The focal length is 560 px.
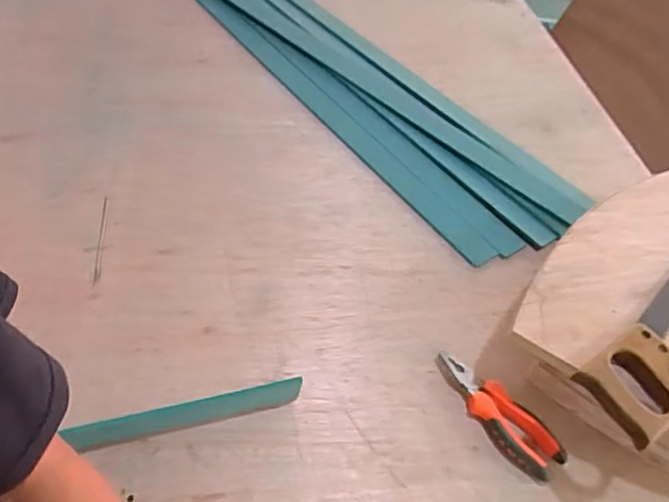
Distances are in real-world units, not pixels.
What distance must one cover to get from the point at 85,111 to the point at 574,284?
823 millimetres

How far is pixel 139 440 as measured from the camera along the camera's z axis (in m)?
0.623

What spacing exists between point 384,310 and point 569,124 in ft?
1.835

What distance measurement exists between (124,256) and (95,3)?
25.77 inches

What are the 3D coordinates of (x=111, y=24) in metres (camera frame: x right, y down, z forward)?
(-0.445, -0.452, 1.078)

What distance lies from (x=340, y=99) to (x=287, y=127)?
13.3 cm

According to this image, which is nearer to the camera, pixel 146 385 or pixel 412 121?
pixel 146 385

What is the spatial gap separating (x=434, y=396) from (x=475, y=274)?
20.8 cm

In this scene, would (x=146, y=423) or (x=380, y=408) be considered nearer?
(x=146, y=423)

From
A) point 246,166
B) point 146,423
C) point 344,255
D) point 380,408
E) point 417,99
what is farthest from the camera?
point 417,99

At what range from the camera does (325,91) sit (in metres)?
1.065

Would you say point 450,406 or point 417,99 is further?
point 417,99

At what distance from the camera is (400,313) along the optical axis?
776 millimetres

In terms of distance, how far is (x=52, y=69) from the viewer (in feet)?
3.272

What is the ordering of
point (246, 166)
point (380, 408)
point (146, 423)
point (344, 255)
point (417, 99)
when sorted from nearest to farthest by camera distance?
point (146, 423) < point (380, 408) < point (344, 255) < point (246, 166) < point (417, 99)

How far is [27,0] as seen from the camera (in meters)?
1.084

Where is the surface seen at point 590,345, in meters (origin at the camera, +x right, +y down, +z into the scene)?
(0.274, 0.101, 0.637)

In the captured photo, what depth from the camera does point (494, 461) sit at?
67.0 cm

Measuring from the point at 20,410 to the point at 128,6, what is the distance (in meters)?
1.043

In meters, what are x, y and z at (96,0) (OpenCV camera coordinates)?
(-0.493, -0.519, 1.116)

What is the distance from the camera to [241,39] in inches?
45.73

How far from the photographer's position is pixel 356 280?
0.802m

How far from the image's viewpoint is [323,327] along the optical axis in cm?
74.7
